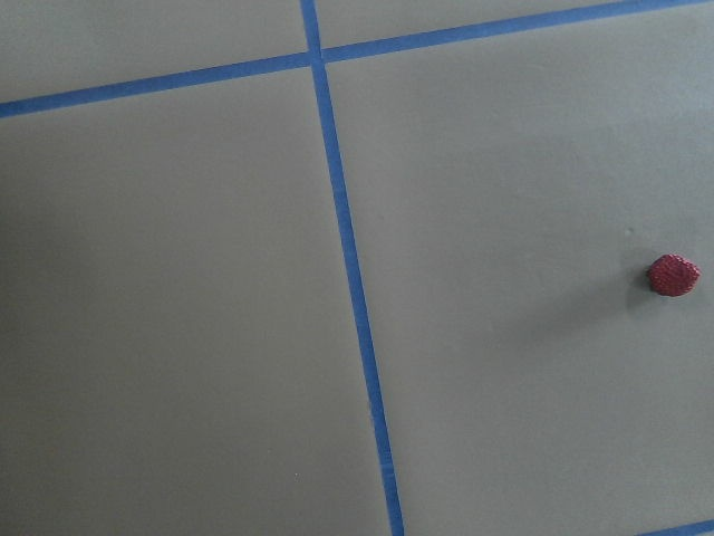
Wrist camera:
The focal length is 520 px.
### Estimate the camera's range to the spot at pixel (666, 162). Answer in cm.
38.7 centimetres.

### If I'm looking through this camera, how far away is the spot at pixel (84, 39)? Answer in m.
0.353 metres.

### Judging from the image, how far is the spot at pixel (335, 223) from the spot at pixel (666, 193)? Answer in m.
0.249 metres.

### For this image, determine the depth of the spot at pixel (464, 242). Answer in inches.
14.9 inches.

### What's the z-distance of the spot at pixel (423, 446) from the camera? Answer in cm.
38.4 centimetres.

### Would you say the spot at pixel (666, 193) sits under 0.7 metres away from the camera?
Yes.

